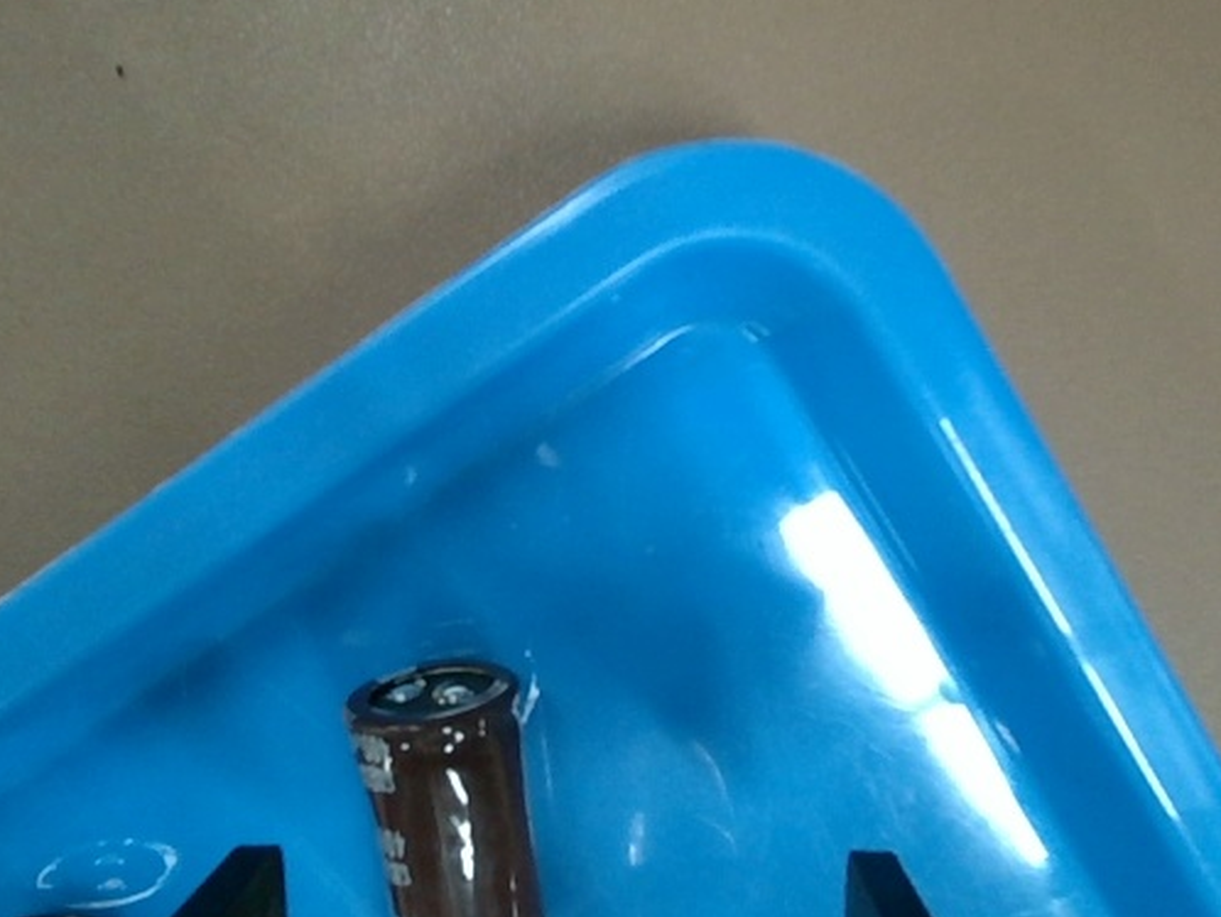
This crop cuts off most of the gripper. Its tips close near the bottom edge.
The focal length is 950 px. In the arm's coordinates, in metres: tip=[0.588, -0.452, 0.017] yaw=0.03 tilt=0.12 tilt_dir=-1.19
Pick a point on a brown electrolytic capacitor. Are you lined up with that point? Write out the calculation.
Brown electrolytic capacitor: pixel (449, 856)
Where the gripper would land: (568, 841)
Gap right in the picture ≈ -0.019 m
Gap up in the picture ≈ 0.014 m
Picture right, in the arm's axes = (cos(yaw), sin(yaw)) = (cos(0.03), sin(0.03)) = (1.000, 0.030)
Picture up, in the arm's axes = (-sin(yaw), cos(yaw)) = (-0.030, 1.000)
Move = gap right · picture right + gap up · picture up = -0.019 · (1.000, 0.030) + 0.014 · (-0.030, 1.000) = (-0.019, 0.013) m
Goal = tip + move = (0.588, -0.452) + (-0.019, 0.013) = (0.569, -0.439) m
Distance to move = √((-0.019)² + 0.013²) = 0.023 m
Lined up (within 0.02 m)? 0.023 ≥ 0.02, so no
